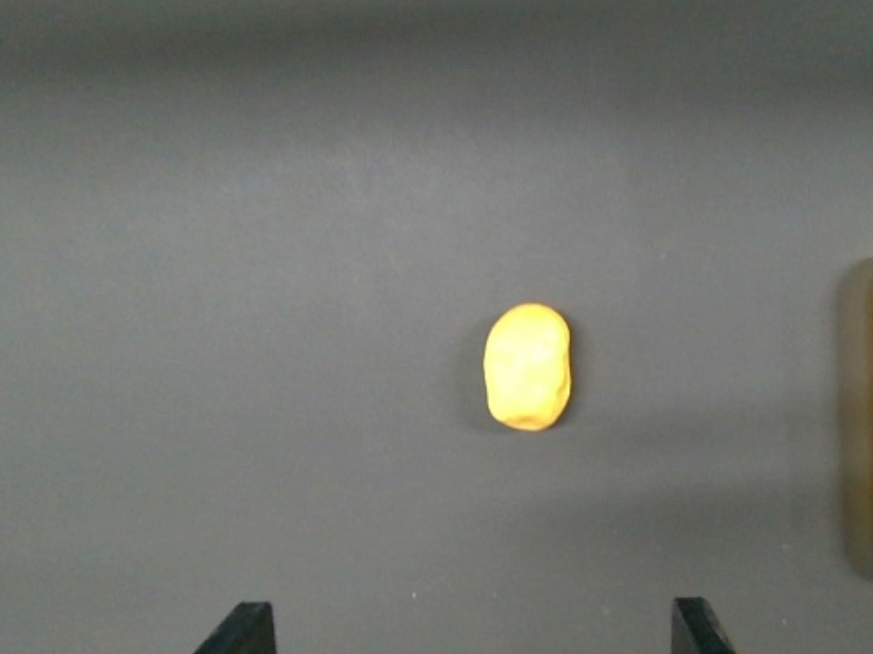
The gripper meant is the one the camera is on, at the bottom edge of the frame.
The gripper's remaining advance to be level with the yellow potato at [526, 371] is 33 centimetres.
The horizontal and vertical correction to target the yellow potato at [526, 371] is 2 centimetres to the right and 4 centimetres up.
